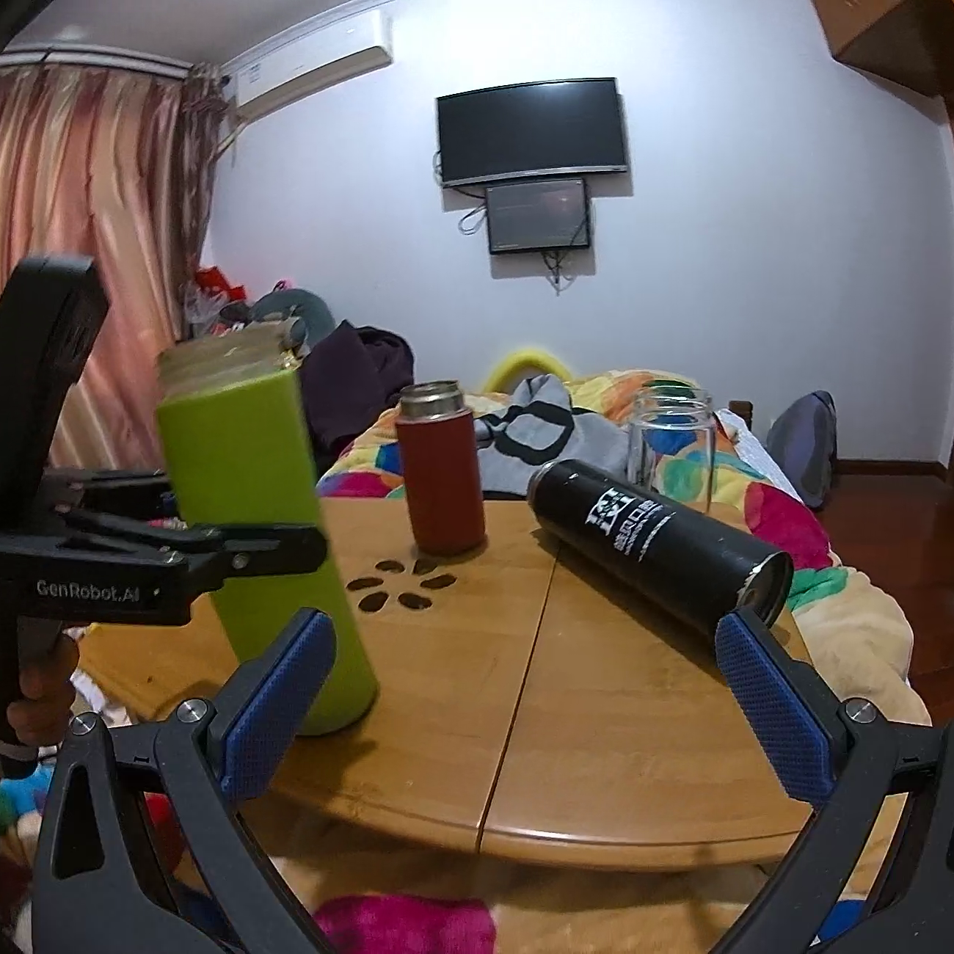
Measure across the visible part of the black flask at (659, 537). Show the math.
Physical size ≈ 5.8 cm
Edges: (634, 591), (677, 502)
Apparent size = √((677 - 634)² + (591 - 502)²) = 99 px
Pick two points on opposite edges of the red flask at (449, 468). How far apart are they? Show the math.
Physical size ≈ 5.8 cm
Edges: (402, 475), (478, 465)
Apparent size = √((478 - 402)² + (475 - 465)²) = 77 px
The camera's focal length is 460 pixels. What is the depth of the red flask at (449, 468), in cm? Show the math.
Distance from the camera = focal length × physical size / apparent size = 460 × 5.8 / 77 = 34.6 cm
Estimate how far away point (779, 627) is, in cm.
23.2
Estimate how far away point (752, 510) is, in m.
0.547
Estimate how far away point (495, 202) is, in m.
1.532
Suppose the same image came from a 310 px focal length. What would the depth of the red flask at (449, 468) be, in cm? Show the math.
Distance from the camera = focal length × physical size / apparent size = 310 × 5.8 / 77 = 23.4 cm
